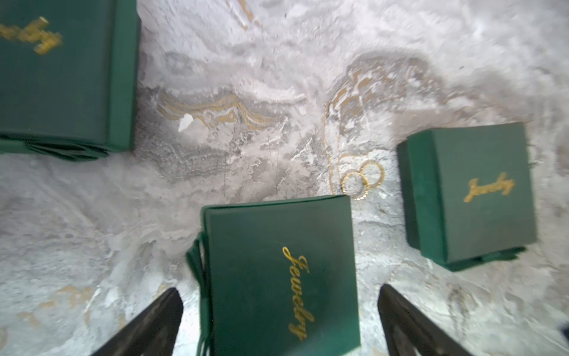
Please say if the green box located at (463, 168) is on the left or right of the tool.
A: left
B: right
B: right
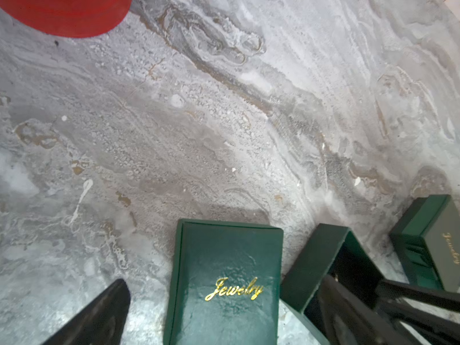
Please say if the green box located at (428, 236) is on the left or right of the tool.
A: left
B: right
B: right
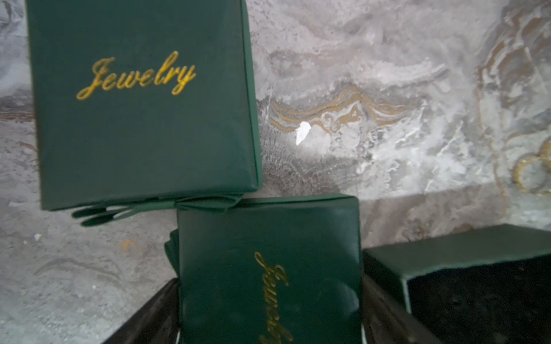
Please say if the marble located at (410, 86) is on the left or right of the tool.
A: right
B: left
A: right
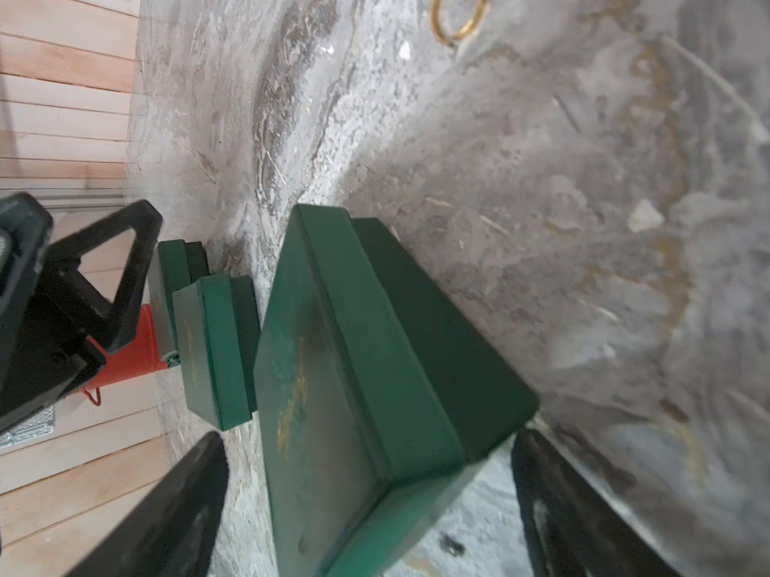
Please say if the green box located at (217, 320) is on the left or right of the tool.
A: left
B: right
A: left
